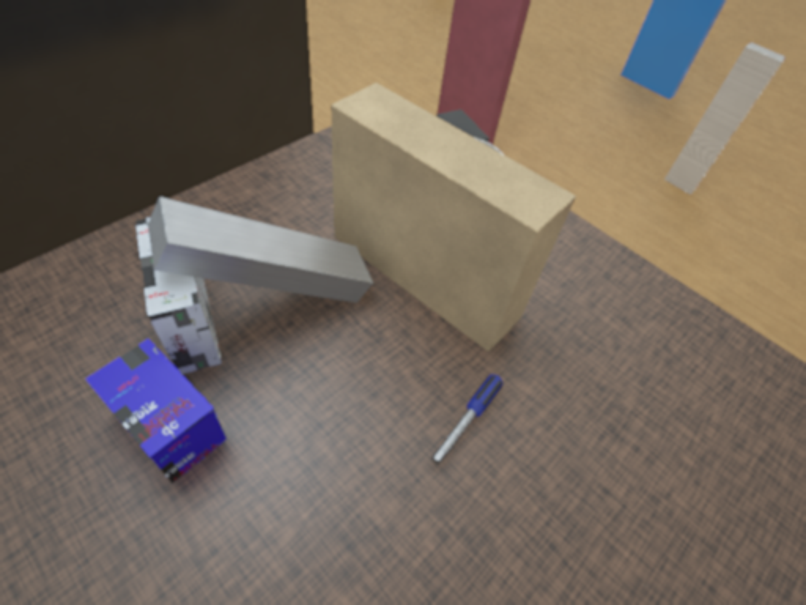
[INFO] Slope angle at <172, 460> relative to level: 90 degrees
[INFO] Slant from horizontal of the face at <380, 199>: 90 degrees
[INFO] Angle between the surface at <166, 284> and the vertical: 90 degrees
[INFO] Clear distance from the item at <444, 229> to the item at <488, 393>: 0.03 m
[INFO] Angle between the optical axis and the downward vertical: 38 degrees
